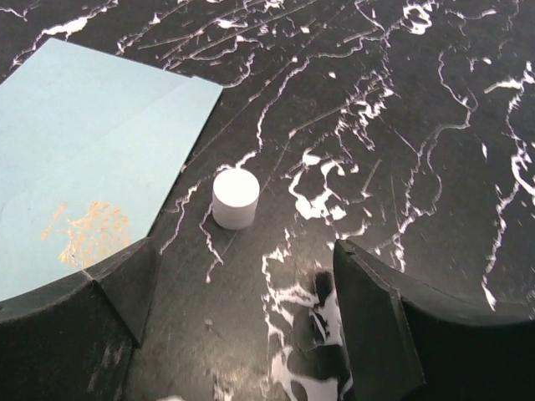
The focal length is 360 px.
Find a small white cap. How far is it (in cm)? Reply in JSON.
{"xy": [236, 185], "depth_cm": 15.4}
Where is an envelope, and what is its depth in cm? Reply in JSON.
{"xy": [38, 188], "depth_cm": 16.2}
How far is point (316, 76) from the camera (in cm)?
23.0
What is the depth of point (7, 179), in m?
0.162
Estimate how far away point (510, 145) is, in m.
0.218
